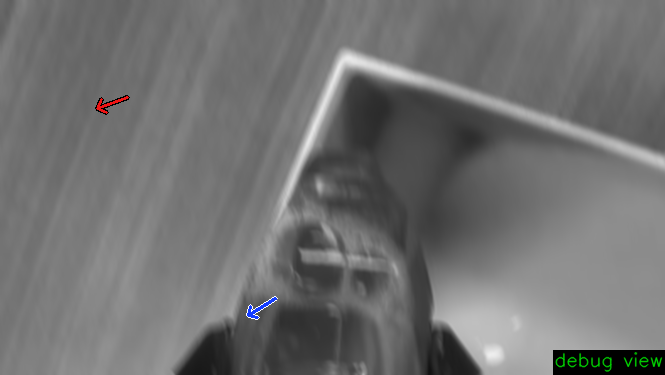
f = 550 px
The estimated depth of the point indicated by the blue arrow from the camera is 92 millimetres.
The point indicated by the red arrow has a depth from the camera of 369 millimetres.
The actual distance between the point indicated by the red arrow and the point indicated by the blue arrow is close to 322 millimetres.
